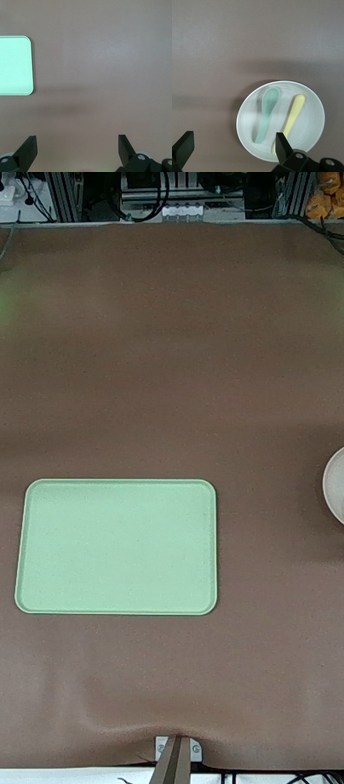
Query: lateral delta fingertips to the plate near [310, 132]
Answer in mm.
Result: Right: 171 millimeters
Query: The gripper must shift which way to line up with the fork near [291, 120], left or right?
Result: Right
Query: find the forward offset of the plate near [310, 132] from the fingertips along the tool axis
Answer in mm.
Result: Approximately 164 millimeters
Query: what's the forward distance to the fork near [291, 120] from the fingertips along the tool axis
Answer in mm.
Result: Approximately 160 millimeters
